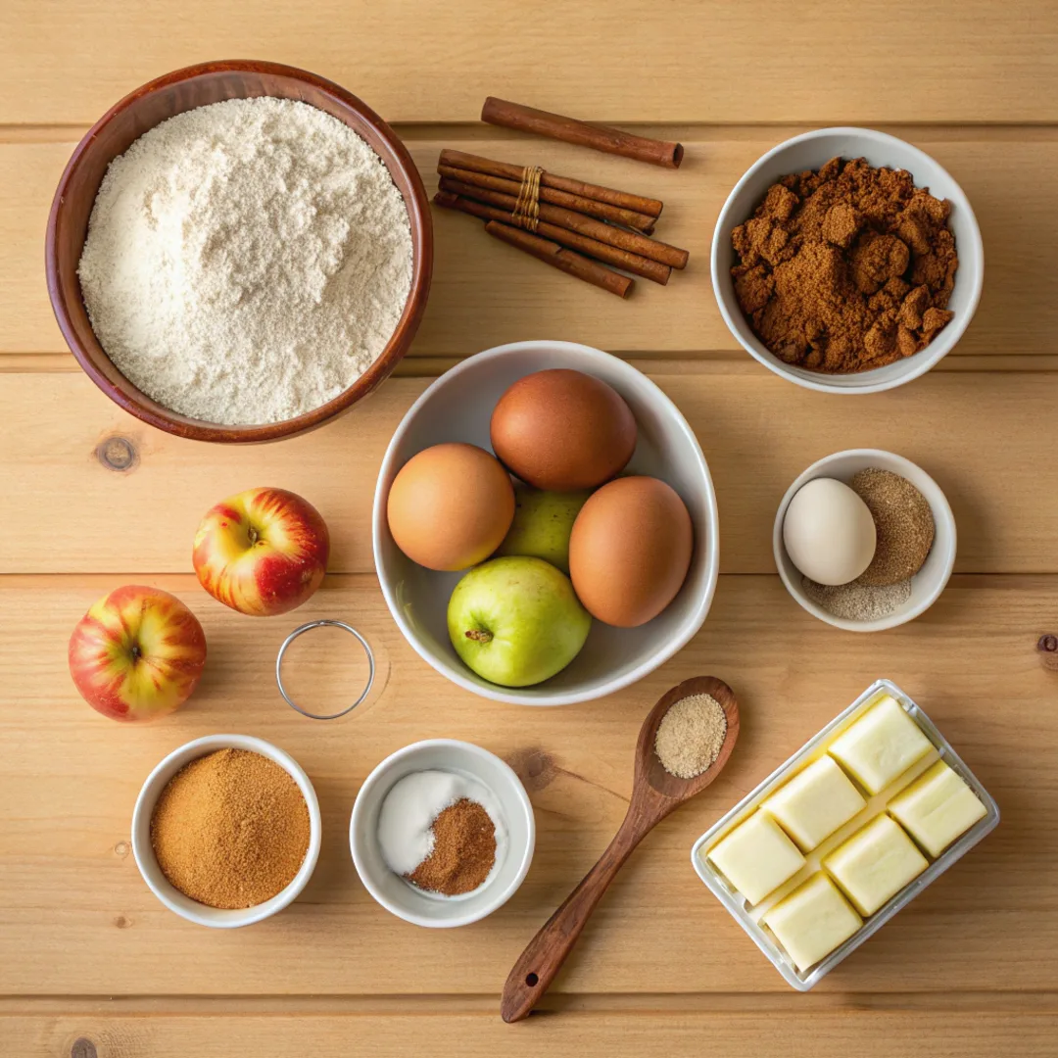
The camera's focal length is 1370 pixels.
Find the distance between the dark brown ceramic bowl near (157, 113) and the camera. Measure in cm. Leave out the unit.
67

How wide is the clear plastic butter container, so I know how far to open the claw, in cm? Leave out the unit.
9

From the image, estimate how long the wooden spoon really is. Measure in cm. Leave out the unit.
20

Figure out the length of the clear plastic butter container. Measure in cm. Leave out the unit.
14

Measured side to side, is the small white bowl near (651, 458) larger than 30 centimeters?
no

Tell me how wide the dark brown ceramic bowl near (157, 113) is. Measure in cm. Leave out the unit.
18

